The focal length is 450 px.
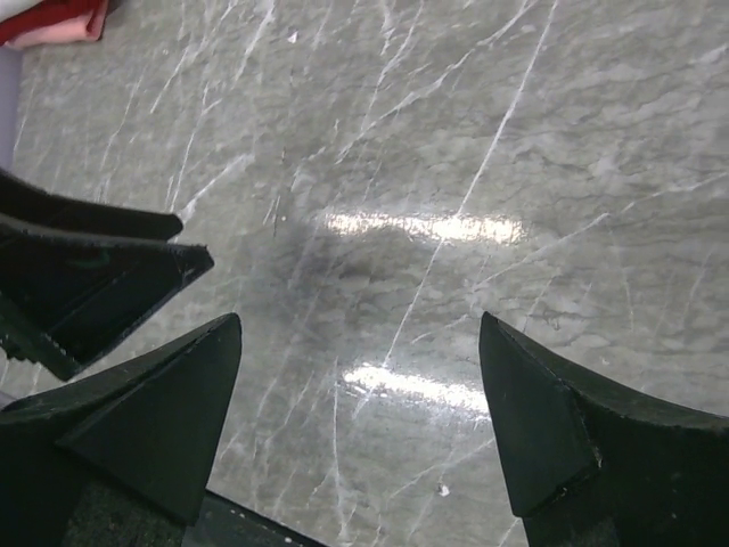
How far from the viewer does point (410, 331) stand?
322 mm

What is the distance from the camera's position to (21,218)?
0.867 feet

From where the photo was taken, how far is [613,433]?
0.214ft

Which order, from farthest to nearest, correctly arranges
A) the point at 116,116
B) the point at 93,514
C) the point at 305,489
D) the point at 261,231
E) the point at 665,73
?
the point at 116,116 → the point at 261,231 → the point at 305,489 → the point at 665,73 → the point at 93,514

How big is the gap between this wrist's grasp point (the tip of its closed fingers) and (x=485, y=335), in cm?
4.1

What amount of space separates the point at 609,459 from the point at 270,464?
0.361m

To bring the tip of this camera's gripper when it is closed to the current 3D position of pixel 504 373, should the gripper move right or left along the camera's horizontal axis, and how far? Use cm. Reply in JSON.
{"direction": "right", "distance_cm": 4.0}

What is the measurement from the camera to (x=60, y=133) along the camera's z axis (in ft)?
1.875

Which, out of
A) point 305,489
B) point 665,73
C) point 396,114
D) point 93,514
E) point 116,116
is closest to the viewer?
point 93,514

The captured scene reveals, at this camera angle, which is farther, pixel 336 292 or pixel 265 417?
pixel 265 417

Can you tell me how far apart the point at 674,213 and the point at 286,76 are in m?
0.316

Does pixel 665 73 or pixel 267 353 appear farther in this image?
pixel 267 353

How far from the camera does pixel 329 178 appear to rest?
36.3 cm

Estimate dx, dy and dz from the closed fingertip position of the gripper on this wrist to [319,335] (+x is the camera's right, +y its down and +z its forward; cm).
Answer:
(-3.8, 3.3, 21.0)

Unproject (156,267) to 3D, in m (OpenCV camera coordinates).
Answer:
(-0.108, -0.002, 0.222)

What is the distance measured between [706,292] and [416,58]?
0.798 ft

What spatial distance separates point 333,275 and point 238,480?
20.6 centimetres

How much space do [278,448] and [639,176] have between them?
1.088ft

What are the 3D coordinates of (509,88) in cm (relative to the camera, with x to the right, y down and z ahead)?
(9.1, -12.2, 29.7)

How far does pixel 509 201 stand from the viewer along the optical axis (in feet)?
0.960

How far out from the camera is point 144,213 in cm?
29.9

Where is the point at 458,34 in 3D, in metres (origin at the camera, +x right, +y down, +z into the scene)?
(0.060, -0.168, 0.316)

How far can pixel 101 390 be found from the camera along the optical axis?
0.277 ft

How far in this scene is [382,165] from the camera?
0.340 meters

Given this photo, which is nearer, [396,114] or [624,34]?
[624,34]

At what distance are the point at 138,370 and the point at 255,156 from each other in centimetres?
33.7

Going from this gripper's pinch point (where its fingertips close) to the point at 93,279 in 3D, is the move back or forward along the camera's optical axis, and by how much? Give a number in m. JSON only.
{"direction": "forward", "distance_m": 0.058}
